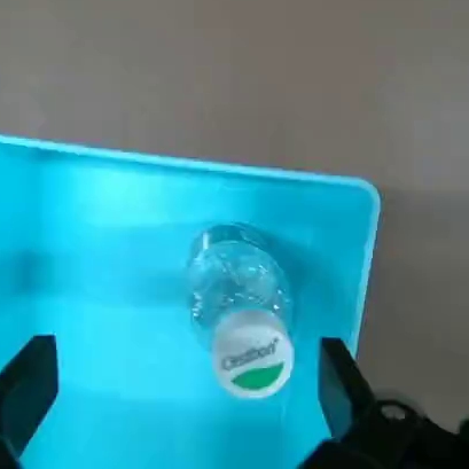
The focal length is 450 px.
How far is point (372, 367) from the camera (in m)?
0.35
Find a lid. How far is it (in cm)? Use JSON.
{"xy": [251, 349], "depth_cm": 17.2}
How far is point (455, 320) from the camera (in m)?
0.35
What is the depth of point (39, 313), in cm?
34.5
